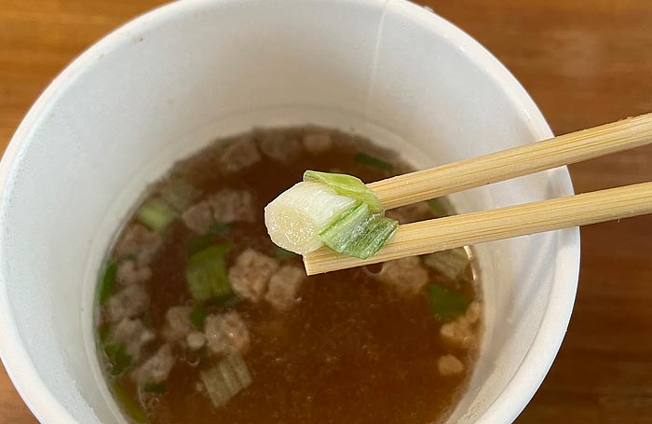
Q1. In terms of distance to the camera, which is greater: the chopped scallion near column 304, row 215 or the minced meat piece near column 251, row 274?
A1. The more distant is the minced meat piece.

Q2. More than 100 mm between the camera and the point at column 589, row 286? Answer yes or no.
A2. Yes

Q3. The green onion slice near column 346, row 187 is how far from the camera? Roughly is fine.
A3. Approximately 159 mm.

